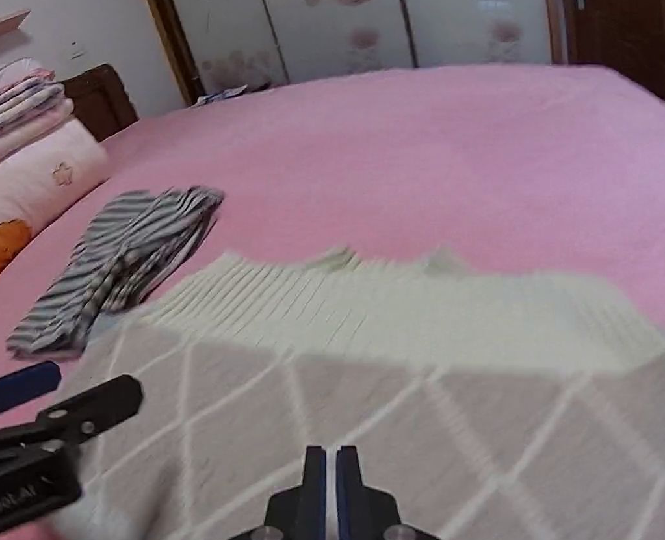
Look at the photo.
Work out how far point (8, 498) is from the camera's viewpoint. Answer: 7.1 centimeters.
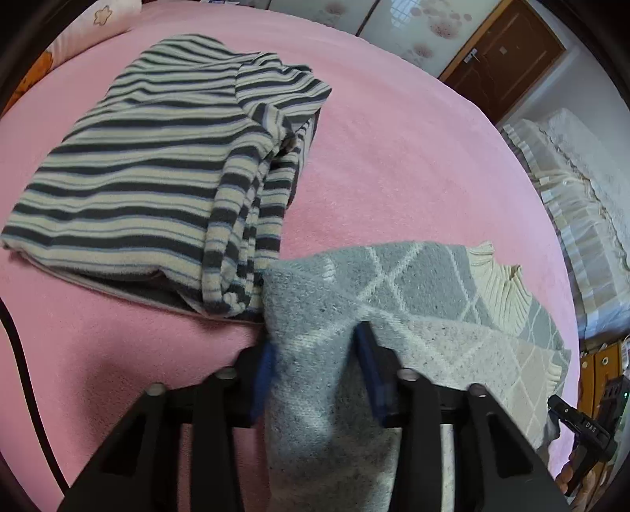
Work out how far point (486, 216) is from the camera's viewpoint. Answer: 26.9 centimeters.
